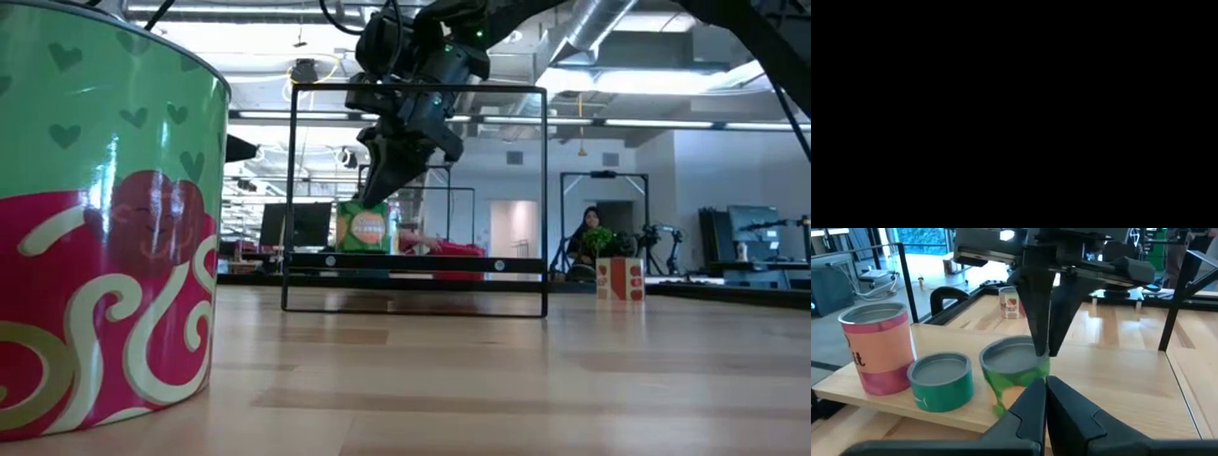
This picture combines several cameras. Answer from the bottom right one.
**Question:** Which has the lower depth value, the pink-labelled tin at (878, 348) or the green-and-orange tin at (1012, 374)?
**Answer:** The green-and-orange tin, by the look of it.

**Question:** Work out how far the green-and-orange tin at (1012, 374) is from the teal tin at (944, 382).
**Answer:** Close to 7 centimeters.

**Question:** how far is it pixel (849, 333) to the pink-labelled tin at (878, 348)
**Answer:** Looks like 3 centimeters.

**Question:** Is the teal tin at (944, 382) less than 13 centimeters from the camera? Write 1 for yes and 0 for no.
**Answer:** 0

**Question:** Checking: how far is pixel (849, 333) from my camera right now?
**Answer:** 26 centimeters or so.

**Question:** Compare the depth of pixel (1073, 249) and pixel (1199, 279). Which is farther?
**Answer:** I'd go with pixel (1199, 279).

